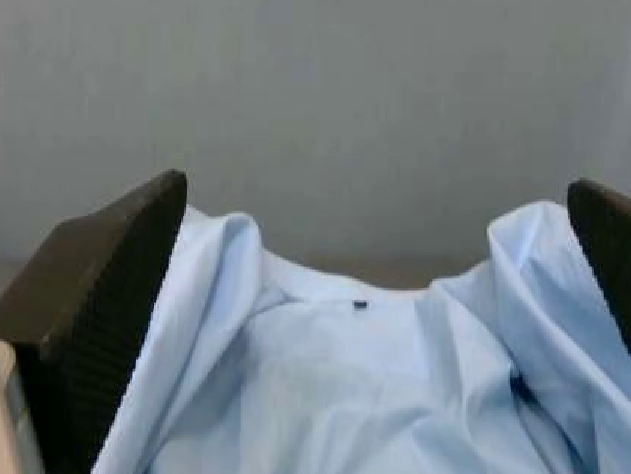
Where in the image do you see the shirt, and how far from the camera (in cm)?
(370, 417), 37.6 cm

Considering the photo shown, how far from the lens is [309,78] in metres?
0.57

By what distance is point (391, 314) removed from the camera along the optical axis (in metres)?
0.48

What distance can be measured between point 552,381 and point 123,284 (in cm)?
35.2

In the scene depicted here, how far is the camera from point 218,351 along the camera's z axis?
30.9 centimetres

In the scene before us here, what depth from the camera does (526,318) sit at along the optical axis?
1.202 ft

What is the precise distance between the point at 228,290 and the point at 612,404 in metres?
0.26

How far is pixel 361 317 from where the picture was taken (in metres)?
0.47

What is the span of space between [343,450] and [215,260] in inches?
5.35

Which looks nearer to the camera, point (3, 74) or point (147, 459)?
point (147, 459)

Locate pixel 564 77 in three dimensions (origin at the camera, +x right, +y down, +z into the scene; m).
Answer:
(0.344, -0.165, 0.646)

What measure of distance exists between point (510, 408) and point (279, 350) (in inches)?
7.31

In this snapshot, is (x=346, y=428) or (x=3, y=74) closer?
(x=346, y=428)

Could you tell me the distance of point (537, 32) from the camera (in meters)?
0.62

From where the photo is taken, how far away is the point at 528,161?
0.67m

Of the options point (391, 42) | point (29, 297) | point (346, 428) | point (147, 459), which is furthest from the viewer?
point (391, 42)

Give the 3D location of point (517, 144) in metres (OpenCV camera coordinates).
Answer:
(0.282, -0.096, 0.659)

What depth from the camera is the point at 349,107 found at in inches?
23.17
